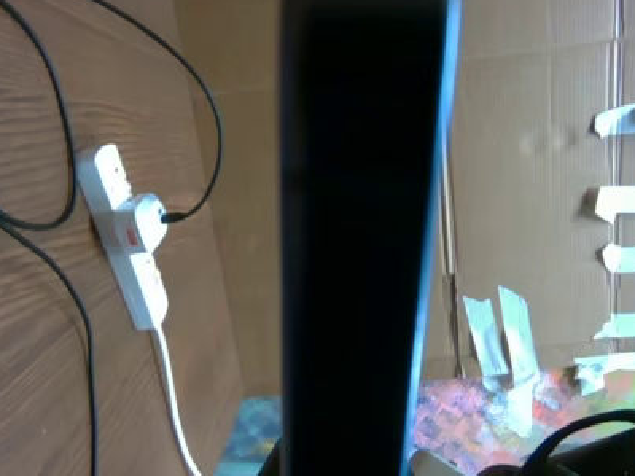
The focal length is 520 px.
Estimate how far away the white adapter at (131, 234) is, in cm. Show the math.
Physical span ≈ 6.3 cm
Edge pixels: (104, 245), (164, 223)
Apparent span = √((164 - 104)² + (245 - 223)²) = 64 px
Distance from the camera = focal length · physical span / apparent span = 520 · 6.3 / 64 = 51.2 cm
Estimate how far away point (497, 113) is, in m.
0.920
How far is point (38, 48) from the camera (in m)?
0.453
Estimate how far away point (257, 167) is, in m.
0.966
